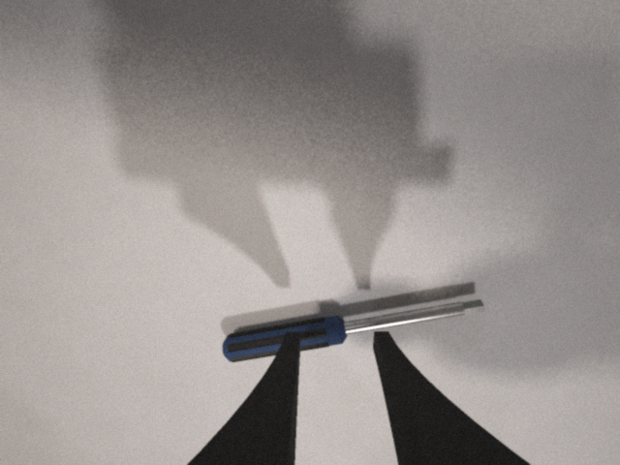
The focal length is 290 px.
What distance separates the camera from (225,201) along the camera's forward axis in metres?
0.15

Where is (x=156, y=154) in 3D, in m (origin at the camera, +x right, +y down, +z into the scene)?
(-0.073, -0.037, 0.141)

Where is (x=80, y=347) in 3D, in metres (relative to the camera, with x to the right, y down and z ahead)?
(-0.144, 0.072, 0.185)

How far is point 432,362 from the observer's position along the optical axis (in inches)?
6.98

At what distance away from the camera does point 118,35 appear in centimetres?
12.4

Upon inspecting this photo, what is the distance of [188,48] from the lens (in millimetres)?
125

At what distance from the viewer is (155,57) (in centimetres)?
12.6

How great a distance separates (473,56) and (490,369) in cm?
17.0

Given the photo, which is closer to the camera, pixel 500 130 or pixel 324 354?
pixel 500 130

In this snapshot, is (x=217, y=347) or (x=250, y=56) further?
(x=217, y=347)

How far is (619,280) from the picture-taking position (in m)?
0.15

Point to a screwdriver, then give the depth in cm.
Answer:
(332, 330), 15.5 cm

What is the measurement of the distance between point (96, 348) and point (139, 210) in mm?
102

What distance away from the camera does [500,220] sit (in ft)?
0.47

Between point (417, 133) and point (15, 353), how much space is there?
0.898 ft

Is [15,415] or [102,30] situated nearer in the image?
[102,30]

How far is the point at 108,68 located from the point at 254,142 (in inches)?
2.73

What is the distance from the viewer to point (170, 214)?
0.15m
